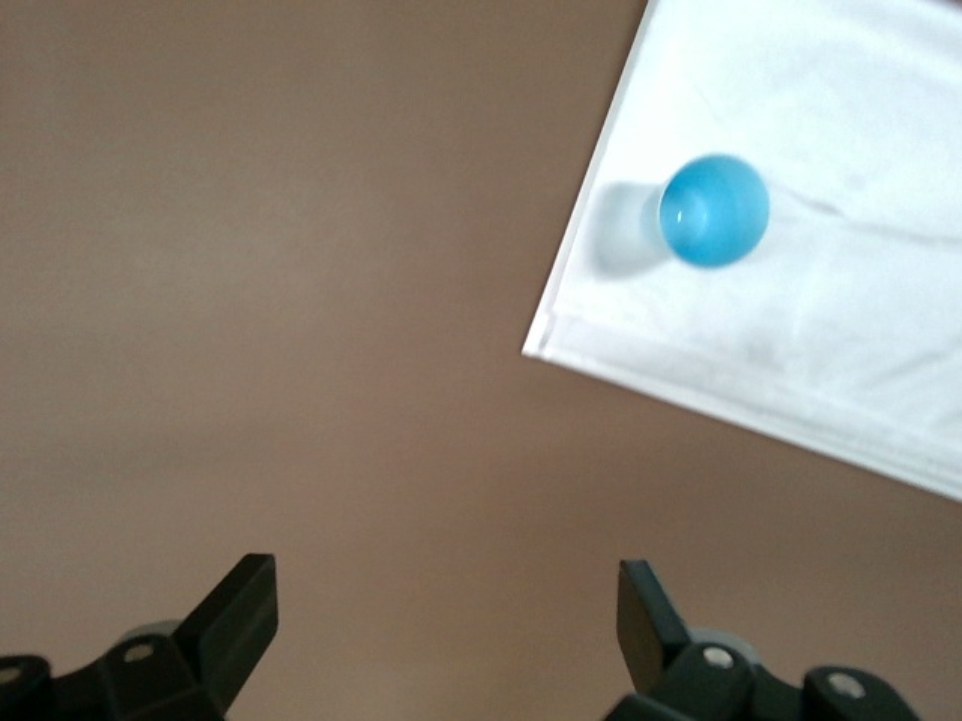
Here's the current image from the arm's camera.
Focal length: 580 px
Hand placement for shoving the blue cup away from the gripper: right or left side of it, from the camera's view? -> left
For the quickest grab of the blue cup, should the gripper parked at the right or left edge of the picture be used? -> right
